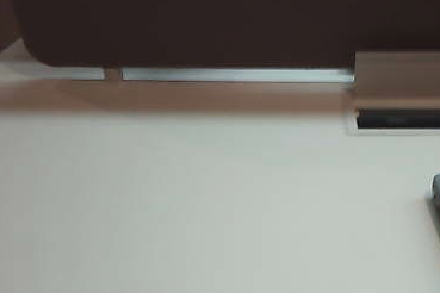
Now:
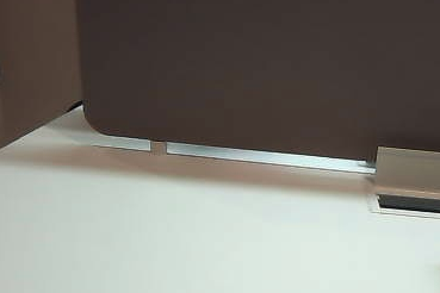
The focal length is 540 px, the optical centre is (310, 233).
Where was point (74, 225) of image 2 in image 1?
[14, 187]
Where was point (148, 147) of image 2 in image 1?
[101, 75]
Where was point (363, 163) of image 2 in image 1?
[341, 71]
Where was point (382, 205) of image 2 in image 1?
[360, 124]
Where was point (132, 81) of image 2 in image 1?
[68, 2]
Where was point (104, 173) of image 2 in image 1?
[52, 114]
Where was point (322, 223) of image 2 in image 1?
[290, 156]
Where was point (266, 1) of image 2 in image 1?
out of view
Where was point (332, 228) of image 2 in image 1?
[300, 161]
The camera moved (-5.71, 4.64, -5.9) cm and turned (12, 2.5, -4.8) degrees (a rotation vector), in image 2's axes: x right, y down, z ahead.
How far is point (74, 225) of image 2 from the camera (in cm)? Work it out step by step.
Match in image 1: (14, 187)
Lens distortion: small
Corrected for the turn = (14, 187) rotated by (-12, -2.5, 4.8) degrees = (-17, 274)
Disparity in x = -17 - 74 = -91 px
Pixels from centre = -17 - 310 = -327 px
Depth = (focal length · move right - pixels from centre · move ahead) / disparity = (540 · (-5.71) - (-327) · (-5.9)) / (-91) = (-3083.4 - 1929.3) / (-91) = -5012.7 / (-91) = 55.1 cm
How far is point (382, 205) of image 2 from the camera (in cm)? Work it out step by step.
Match in image 1: (360, 124)
Lens distortion: small
Corrected for the turn = (360, 124) rotated by (-12, -2.5, 4.8) degrees = (340, 242)
Disparity in x = 340 - 382 = -42 px
Pixels from centre = 340 - 310 = 30 px
Depth = (focal length · move right - pixels from centre · move ahead) / disparity = (540 · (-5.71) - 30 · (-5.9)) / (-42) = (-3083.4 - (-177)) / (-42) = -2906.4 / (-42) = 69.2 cm
